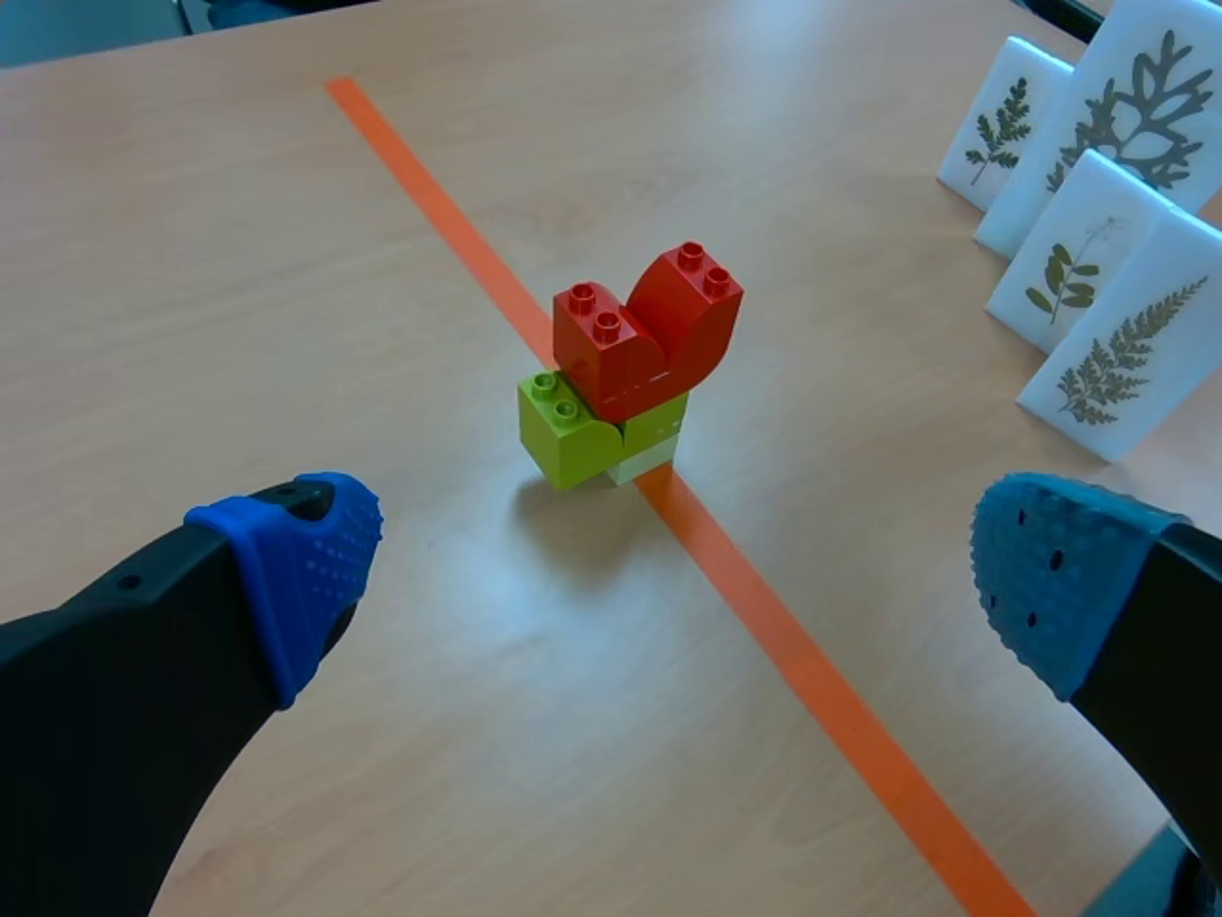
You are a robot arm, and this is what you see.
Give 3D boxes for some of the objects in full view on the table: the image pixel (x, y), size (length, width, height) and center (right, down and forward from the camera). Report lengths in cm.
1. red and green toy block: [615, 404]; [7.4, 3.1, 10.3]; [0.3, -2.4, 29.6] cm

